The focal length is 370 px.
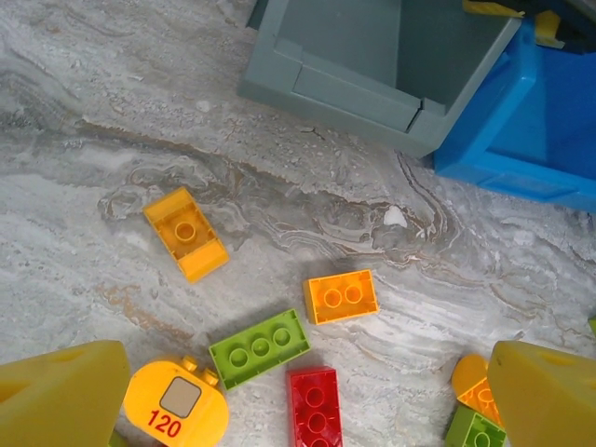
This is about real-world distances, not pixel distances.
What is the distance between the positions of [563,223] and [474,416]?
211mm

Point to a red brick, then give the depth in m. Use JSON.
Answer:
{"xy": [315, 408], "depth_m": 0.245}

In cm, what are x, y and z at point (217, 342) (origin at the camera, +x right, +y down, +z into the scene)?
(-5.9, 8.2, 25.3)

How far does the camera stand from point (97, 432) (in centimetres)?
8.1

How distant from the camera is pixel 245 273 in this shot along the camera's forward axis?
0.878ft

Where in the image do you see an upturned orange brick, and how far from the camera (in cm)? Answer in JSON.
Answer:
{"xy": [185, 233], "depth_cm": 24.6}

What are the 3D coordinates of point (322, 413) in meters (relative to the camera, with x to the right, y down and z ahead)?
(0.014, 0.128, 0.245)

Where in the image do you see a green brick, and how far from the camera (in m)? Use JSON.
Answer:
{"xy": [259, 347], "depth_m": 0.250}

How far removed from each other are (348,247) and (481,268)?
12.6 centimetres

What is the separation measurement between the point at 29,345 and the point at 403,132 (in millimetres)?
285

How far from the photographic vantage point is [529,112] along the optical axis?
36.2 centimetres

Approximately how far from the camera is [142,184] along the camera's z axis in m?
0.262

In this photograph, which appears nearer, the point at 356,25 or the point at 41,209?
the point at 41,209

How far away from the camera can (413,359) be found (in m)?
0.286

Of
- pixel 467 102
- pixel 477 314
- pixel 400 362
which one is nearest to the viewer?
pixel 467 102

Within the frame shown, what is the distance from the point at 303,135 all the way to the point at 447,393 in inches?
9.35

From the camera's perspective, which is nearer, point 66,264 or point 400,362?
point 66,264

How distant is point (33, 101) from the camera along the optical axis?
25.5 cm

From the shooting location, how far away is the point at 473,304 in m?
0.310

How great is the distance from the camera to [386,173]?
314mm
